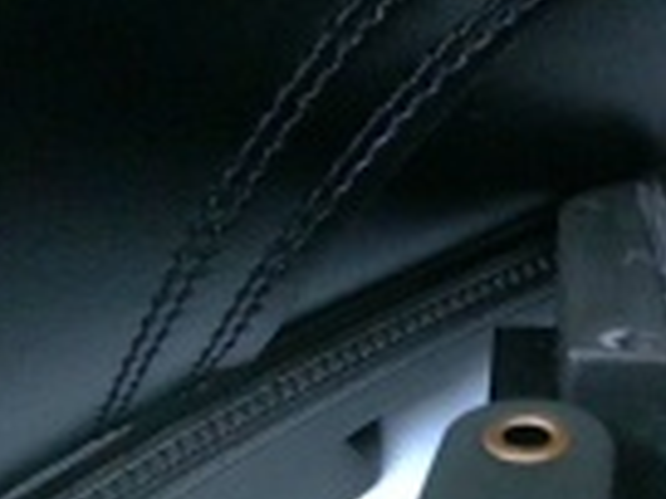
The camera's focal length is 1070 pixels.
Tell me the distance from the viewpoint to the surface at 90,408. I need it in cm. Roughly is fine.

9 cm or so.

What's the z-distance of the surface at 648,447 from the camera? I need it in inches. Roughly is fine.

Roughly 3 in from the viewpoint.

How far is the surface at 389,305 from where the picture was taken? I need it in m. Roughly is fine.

I'd say 0.10 m.

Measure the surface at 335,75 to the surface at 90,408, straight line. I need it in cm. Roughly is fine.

It comes to 3 cm.

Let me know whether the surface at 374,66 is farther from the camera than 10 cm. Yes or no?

no

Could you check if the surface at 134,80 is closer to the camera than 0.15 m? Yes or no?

yes

